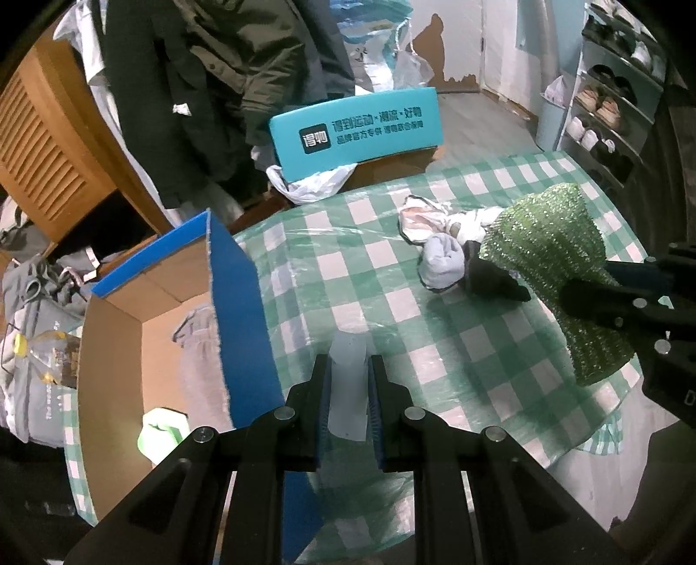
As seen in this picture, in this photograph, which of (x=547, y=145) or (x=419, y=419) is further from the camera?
(x=547, y=145)

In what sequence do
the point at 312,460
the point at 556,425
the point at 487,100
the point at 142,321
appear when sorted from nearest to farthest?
the point at 312,460 < the point at 556,425 < the point at 142,321 < the point at 487,100

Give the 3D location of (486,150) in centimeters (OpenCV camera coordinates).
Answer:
(63.5, -64.7, 95.9)

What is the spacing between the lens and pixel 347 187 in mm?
529

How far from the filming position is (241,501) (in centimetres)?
4.3

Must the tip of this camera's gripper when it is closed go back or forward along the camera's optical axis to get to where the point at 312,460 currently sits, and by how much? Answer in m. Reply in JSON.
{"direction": "back", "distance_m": 0.066}

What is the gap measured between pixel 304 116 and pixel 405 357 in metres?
0.425

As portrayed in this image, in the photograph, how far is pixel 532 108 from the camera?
1.027 meters

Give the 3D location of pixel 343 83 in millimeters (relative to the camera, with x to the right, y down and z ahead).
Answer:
(-6, -398, 393)

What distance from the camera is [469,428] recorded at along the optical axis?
20.8 centimetres

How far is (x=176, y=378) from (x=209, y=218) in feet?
0.678

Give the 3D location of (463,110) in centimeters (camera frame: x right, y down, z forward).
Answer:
(67.7, -105.5, 116.2)

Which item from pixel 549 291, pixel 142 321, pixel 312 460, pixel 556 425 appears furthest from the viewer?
pixel 142 321

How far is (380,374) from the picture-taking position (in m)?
0.103

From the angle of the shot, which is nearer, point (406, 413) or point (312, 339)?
point (406, 413)

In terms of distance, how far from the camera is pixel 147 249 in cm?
23.0

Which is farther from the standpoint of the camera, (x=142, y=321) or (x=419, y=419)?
(x=142, y=321)

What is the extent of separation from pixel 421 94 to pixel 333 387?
1.813 feet

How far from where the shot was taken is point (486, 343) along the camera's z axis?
0.827 feet

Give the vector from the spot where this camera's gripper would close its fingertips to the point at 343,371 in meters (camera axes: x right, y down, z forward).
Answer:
(-0.001, 0.002, -0.010)

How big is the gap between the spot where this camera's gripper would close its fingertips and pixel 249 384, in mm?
93

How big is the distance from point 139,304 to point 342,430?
33.8 cm

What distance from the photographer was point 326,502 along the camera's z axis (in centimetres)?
18.7

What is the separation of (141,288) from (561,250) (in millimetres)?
406

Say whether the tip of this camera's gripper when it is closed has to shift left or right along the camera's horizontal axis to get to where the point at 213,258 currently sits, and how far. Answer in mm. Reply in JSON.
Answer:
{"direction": "left", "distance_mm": 111}

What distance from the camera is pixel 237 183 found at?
0.755 metres

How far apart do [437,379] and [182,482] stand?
0.236 meters
